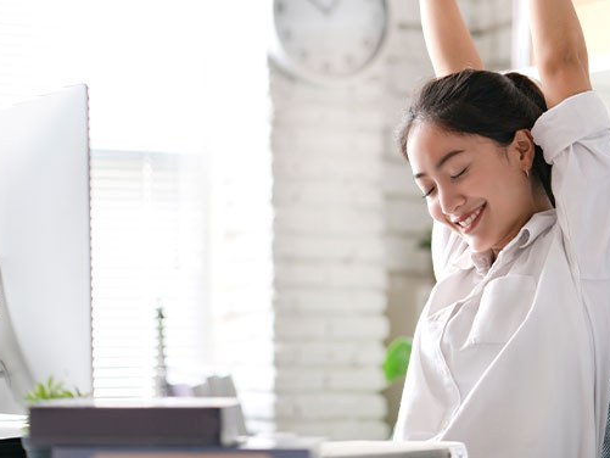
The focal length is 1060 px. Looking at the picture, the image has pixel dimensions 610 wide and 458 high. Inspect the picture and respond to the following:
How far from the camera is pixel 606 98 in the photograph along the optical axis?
2712 millimetres

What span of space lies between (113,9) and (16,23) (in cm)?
28

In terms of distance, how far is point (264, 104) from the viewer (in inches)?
119

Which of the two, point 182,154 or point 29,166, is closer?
point 29,166

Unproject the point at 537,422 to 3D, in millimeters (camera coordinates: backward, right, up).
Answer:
(-1324, 290, -241)

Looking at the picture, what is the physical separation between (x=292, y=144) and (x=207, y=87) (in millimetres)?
324

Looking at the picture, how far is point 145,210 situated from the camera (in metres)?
3.08

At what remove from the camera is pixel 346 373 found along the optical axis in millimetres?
3063

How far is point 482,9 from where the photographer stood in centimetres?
339

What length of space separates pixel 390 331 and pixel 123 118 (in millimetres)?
1022

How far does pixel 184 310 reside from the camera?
3105mm

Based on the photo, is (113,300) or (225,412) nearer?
(225,412)

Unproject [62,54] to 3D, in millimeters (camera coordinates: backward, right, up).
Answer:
(-3017, -683, 493)

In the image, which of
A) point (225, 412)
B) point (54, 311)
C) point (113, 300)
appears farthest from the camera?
point (113, 300)

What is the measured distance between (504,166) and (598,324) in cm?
24

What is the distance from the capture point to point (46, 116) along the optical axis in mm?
1331

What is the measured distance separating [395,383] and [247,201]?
0.71m

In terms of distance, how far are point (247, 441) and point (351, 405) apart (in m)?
2.38

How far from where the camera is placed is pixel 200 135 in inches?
124

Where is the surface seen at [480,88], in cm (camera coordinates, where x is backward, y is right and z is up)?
(-144, 24, 19)

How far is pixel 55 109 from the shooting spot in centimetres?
132

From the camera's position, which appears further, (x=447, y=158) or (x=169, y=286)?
(x=169, y=286)

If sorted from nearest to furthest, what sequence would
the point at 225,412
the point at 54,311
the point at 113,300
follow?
the point at 225,412, the point at 54,311, the point at 113,300
